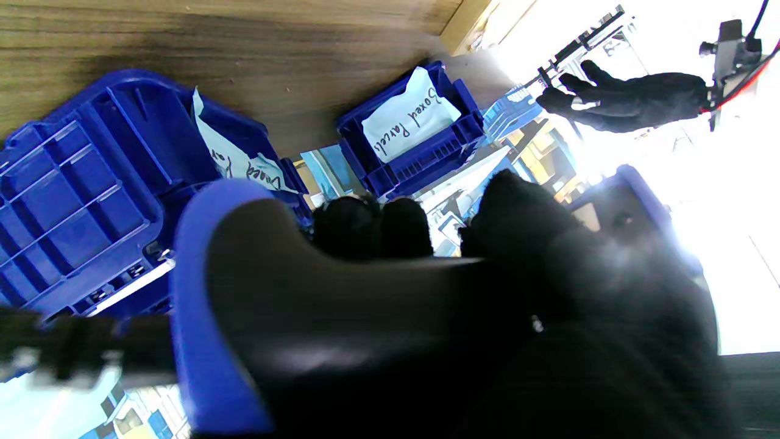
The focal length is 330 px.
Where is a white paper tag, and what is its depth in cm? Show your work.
Pixel: (415, 113)
Opposite edges: (371, 145), (436, 93)
Apparent size = sqrt((436 - 371)^2 + (145 - 93)^2) = 83 px
Real size ≈ 12.3 cm
Depth = focal length * real size / apparent size = 330 * 12.3 / 83 = 48.9 cm
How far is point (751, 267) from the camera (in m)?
2.137
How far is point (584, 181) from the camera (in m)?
1.114
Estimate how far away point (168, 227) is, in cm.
21.6
